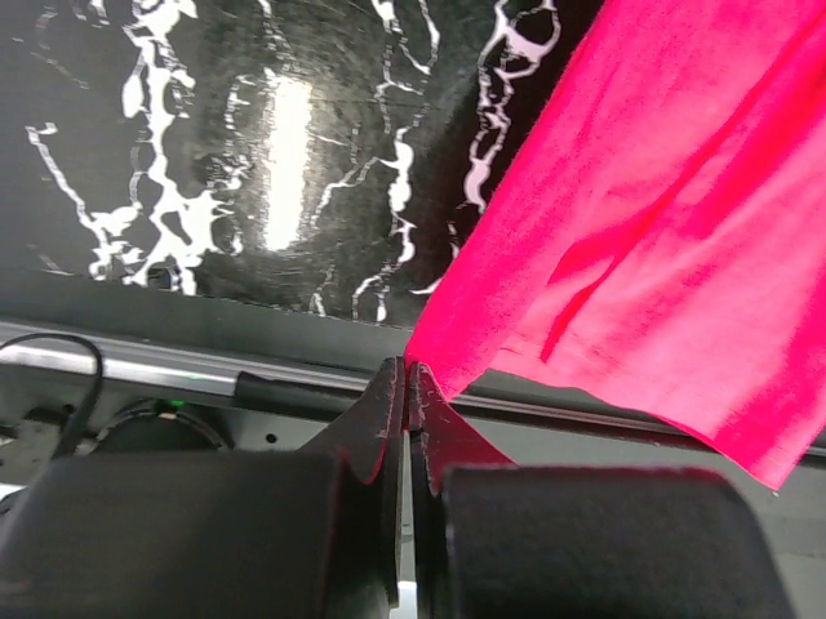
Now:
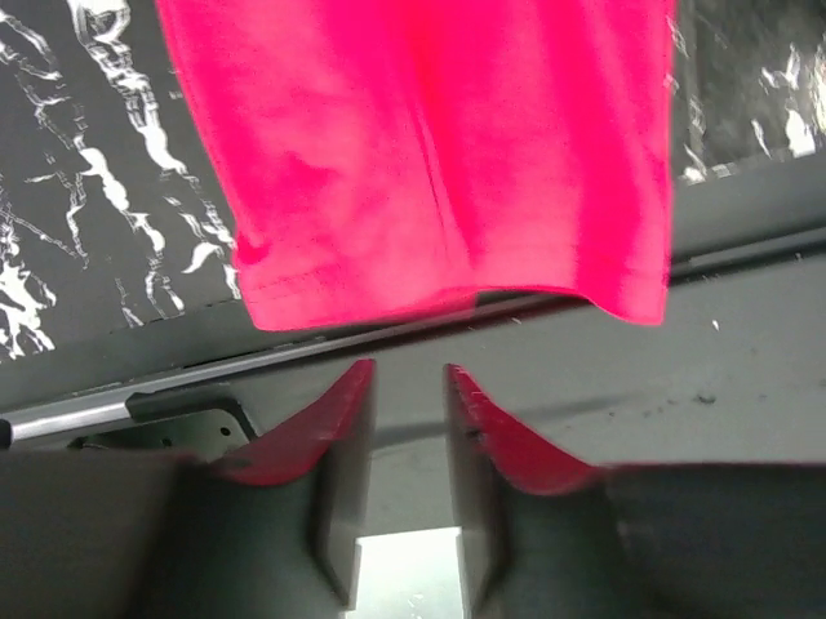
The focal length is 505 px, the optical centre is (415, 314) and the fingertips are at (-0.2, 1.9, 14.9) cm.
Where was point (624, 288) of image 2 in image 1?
[767, 456]
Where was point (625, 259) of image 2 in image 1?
[777, 438]
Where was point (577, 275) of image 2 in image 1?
[720, 430]
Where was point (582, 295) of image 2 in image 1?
[712, 446]
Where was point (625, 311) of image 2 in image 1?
[759, 472]
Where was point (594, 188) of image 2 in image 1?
[780, 382]
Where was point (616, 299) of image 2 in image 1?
[755, 461]
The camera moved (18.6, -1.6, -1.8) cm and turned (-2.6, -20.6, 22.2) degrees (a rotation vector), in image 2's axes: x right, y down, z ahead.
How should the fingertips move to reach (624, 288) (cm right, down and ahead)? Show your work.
In image 1: (767, 456)
Lens distortion: small
Corrected for the turn = (767, 456) rotated by (2.6, 20.6, -22.2) degrees = (1185, 238)
Disparity in x = 1185 - 624 = 561 px
Pixels from centre = 1185 - 415 = 770 px
Depth = (focal length * move right - pixels from centre * move ahead) / disparity = (505 * 18.6 - 770 * (-1.8)) / 561 = (9393 - (-1386)) / 561 = 10779 / 561 = 19.2 cm
Right of the camera = (x - centre x) * depth / focal length = (624 - 415) * 19.2 / 505 = 7.9 cm
Down from the camera = (y - centre y) * depth / focal length = (288 - 314) * 19.2 / 505 = -1.0 cm
From the fingertips = (right, down, depth) - fingertips = (7.9, -1.0, 19.2) - (-0.2, 1.9, 14.9) = (8.1, -2.9, 4.3) cm
Would the fingertips close on that exact spot? no
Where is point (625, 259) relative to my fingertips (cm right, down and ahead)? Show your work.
In image 1: (777, 438)
Lens distortion: small
Corrected for the turn = (777, 438) rotated by (2.6, 20.6, -22.2) degrees = (1194, 207)
Disparity in x = 1194 - 625 = 569 px
Pixels from centre = 1194 - 415 = 779 px
Depth = (focal length * move right - pixels from centre * move ahead) / disparity = (505 * 18.6 - 779 * (-1.8)) / 569 = (9393 - (-1402.2)) / 569 = 10795.2 / 569 = 19.0 cm
Right of the camera = (x - centre x) * depth / focal length = (625 - 415) * 19.0 / 505 = 7.9 cm
Down from the camera = (y - centre y) * depth / focal length = (259 - 314) * 19.0 / 505 = -2.1 cm
From the fingertips = (right, down, depth) - fingertips = (7.9, -2.1, 19.0) - (-0.2, 1.9, 14.9) = (8.1, -4.0, 4.1) cm
Would the fingertips close on that exact spot? no
